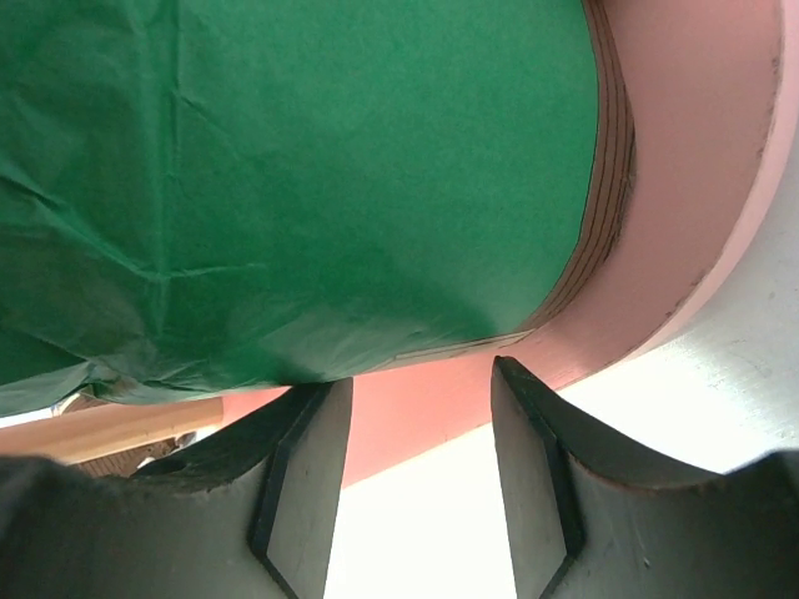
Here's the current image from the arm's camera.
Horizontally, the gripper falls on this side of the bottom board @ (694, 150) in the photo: left
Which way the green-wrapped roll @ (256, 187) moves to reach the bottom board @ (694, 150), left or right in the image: right.
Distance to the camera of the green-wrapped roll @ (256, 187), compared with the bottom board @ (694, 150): closer.
